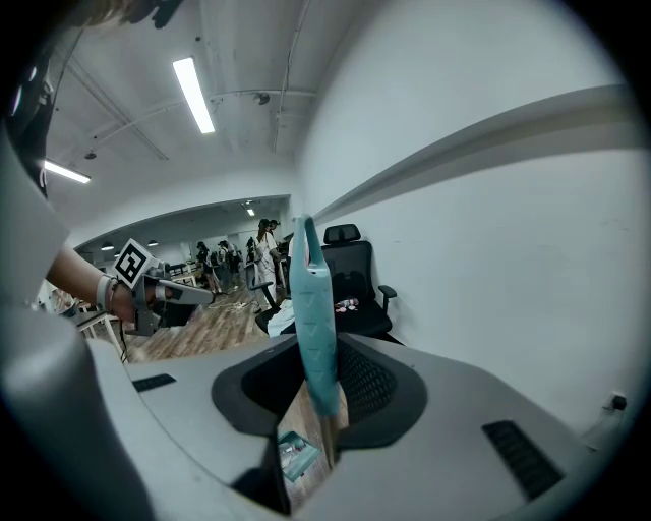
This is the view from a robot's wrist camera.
What depth does the camera see the spot at (276, 183) at, in m?
=> Roughly 3.01 m.
Distance between the spot at (334, 277) and the spot at (254, 177) please
(in m)
=> Roughly 2.81 m.
i need the depth for the spot at (210, 219)
(in m)
=> Roughly 4.30 m.
How far away from the viewer does the spot at (334, 277) sit, in m?
=> Roughly 1.43 m.
How much farther from the viewer is the spot at (329, 143) than the spot at (394, 301), in m?
=> Roughly 0.24 m.
Given the spot at (338, 167) and the spot at (254, 177), return the one closer to the camera.
=> The spot at (338, 167).
need distance the spot at (276, 183) to the spot at (210, 219)
(in m)
=> Roughly 3.03 m.
